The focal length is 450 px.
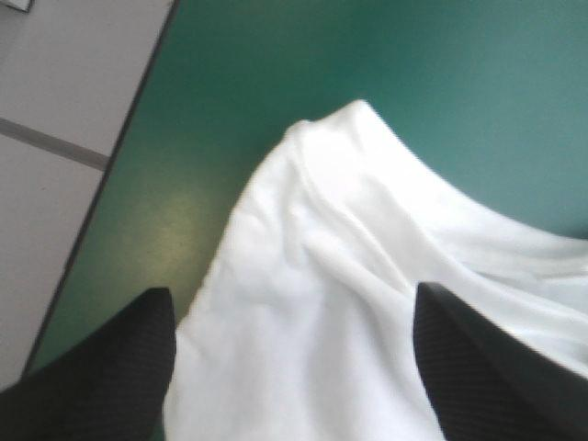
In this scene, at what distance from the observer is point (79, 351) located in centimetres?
8.5

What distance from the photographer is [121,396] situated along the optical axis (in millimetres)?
88

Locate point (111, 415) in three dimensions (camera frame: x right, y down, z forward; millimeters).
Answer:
(-32, 39, 83)

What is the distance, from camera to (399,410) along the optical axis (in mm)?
170

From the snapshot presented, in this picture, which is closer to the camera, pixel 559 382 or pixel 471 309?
pixel 559 382

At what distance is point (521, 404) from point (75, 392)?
68mm

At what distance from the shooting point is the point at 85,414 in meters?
0.073

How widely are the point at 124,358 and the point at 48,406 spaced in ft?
0.070

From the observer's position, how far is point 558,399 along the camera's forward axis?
0.221 ft

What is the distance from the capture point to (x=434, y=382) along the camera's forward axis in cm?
10.6

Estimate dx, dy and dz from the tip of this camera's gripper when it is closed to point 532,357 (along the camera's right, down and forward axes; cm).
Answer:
(4.1, -0.3, -3.9)

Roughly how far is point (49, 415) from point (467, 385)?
7.3cm

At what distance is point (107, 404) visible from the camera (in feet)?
0.267

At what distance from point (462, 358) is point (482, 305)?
0.281 ft

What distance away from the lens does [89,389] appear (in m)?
0.074

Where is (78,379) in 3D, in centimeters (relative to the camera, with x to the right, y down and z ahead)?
(-3.5, 3.0, 7.6)

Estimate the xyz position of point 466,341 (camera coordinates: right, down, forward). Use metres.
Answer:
(0.034, 0.028, 0.089)

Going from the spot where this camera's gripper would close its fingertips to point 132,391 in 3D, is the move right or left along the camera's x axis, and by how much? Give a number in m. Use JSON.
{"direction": "left", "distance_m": 0.033}

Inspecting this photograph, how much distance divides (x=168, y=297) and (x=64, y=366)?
1.36 inches

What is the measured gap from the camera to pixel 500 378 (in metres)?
0.075

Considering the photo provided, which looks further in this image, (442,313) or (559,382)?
(442,313)

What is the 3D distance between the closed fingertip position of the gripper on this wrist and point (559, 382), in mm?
63
